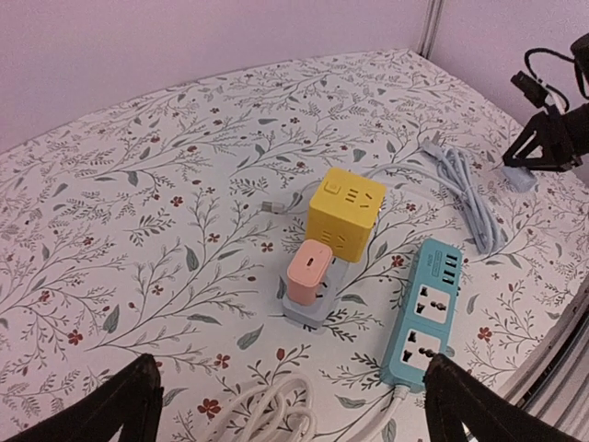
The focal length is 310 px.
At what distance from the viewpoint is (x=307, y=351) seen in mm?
273

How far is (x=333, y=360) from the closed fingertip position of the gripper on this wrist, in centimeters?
19.6

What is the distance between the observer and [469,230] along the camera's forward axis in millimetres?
367

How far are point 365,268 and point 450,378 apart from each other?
258 millimetres

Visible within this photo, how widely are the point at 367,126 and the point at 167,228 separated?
1.151ft

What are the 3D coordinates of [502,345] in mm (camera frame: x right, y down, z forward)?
(230, 141, 270)

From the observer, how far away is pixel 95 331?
0.268 metres

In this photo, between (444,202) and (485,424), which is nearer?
(485,424)

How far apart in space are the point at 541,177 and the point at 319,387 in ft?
1.739

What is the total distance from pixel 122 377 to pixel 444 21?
980 mm

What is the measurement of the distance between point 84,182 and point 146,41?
0.950 feet

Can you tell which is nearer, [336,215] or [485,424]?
[485,424]

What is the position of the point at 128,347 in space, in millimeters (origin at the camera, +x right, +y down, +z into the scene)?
(-161, 129, 263)

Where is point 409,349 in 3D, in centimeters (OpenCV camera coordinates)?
(10.3, 11.6, 24.5)

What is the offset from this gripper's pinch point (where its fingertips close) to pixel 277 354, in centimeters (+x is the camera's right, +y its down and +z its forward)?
(-1.3, 7.4, 17.8)

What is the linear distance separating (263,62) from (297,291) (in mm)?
557

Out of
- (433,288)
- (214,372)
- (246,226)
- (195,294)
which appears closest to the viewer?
(214,372)

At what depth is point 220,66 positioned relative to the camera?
1.960ft

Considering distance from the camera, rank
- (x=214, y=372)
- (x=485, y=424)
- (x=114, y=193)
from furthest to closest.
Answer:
1. (x=114, y=193)
2. (x=214, y=372)
3. (x=485, y=424)

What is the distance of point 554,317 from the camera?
28.5 cm

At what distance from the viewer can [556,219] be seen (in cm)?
38.7

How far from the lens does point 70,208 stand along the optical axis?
36.9cm

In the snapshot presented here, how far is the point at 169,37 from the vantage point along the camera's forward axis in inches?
19.63

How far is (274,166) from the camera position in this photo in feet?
1.404

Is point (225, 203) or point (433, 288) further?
point (225, 203)

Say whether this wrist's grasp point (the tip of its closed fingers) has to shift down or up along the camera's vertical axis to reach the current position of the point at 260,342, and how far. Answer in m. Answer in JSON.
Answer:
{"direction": "down", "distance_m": 0.065}

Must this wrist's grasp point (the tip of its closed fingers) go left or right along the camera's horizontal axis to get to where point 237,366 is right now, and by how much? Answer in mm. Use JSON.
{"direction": "left", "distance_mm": 49}
